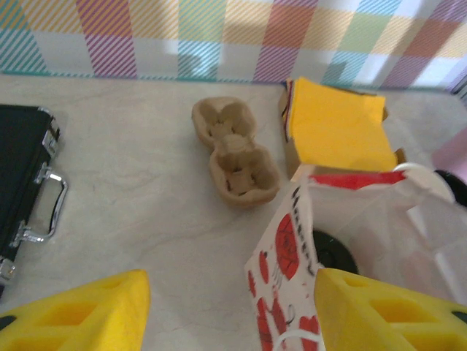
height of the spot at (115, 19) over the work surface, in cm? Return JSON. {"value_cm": 11.1}
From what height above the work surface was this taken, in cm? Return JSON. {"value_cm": 42.1}
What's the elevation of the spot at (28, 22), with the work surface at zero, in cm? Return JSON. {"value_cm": 9.2}
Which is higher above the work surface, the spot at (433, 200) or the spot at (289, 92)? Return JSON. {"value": "spot at (433, 200)"}
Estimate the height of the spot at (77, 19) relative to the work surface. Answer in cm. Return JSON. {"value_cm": 10.7}
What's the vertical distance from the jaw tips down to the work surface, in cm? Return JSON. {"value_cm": 32.5}
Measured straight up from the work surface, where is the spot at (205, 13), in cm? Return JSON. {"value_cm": 13.5}
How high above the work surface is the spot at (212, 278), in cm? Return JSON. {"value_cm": 0.0}
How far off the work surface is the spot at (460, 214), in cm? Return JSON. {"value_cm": 25.4}
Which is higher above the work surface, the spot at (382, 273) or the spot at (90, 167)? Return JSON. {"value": "spot at (382, 273)"}
